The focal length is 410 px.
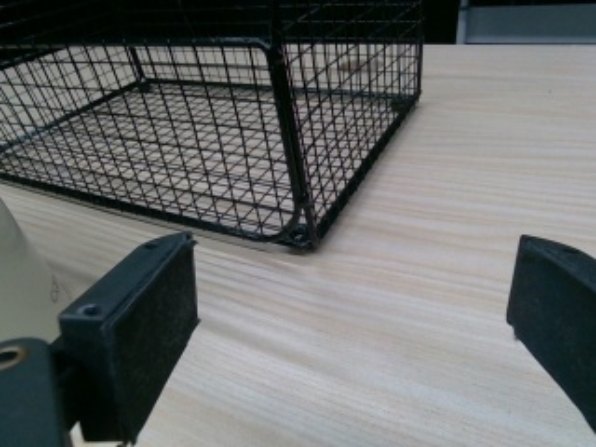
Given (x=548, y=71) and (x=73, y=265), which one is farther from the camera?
(x=548, y=71)

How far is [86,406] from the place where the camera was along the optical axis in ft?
0.21

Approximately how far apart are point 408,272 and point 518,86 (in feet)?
0.83

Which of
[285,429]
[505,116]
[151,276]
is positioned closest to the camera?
[151,276]

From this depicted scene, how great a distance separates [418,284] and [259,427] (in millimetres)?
92

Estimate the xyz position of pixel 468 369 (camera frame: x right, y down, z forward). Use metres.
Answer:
(0.064, 0.055, 0.148)

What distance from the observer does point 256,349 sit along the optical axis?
168mm

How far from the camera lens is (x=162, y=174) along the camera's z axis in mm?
297

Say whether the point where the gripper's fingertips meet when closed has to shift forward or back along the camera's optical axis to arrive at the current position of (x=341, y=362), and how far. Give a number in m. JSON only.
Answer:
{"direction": "forward", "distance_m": 0.046}

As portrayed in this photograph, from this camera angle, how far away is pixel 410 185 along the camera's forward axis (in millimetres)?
247

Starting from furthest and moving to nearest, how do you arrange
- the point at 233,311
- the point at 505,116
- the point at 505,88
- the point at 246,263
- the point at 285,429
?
the point at 505,88, the point at 505,116, the point at 246,263, the point at 233,311, the point at 285,429

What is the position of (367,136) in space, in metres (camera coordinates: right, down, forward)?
(0.053, -0.065, 0.303)

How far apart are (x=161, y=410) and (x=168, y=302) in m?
0.09

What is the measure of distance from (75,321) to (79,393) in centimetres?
1.2

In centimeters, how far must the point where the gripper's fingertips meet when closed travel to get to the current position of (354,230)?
11.1

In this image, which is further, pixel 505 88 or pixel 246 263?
pixel 505 88

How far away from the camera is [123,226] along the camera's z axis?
0.25m

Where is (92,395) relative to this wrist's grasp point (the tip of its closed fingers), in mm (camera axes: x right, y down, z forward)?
(-45, 21, -48)

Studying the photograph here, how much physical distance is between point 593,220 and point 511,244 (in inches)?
1.89

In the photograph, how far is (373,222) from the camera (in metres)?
0.22

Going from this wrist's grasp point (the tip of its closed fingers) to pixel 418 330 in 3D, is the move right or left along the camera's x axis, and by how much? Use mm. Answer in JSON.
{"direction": "right", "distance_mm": 37}

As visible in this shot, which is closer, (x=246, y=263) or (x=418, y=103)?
(x=246, y=263)

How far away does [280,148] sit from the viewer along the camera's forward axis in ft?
1.01

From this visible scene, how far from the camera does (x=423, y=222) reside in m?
0.22

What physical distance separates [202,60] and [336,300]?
455mm

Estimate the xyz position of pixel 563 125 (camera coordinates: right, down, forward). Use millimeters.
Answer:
(190, -70, 282)

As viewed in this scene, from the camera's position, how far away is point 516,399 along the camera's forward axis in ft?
0.45
